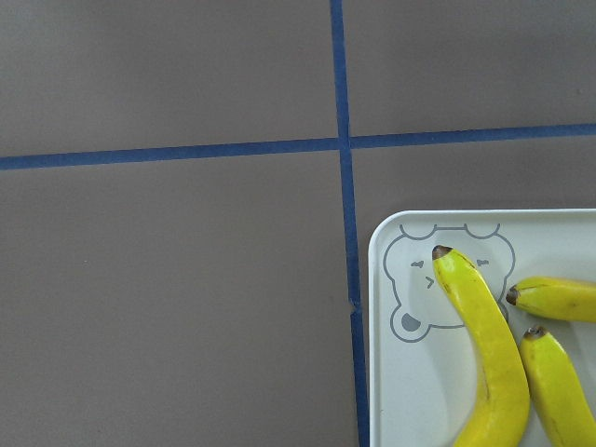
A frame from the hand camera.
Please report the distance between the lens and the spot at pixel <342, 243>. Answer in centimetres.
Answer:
35.8 centimetres
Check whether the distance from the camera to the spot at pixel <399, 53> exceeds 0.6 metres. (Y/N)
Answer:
N
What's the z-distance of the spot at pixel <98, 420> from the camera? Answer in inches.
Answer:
13.6 inches
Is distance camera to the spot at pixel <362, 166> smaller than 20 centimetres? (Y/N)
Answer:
N
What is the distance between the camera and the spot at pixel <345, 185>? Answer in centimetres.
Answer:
35.7 centimetres
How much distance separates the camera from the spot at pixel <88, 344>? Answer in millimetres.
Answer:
345 millimetres
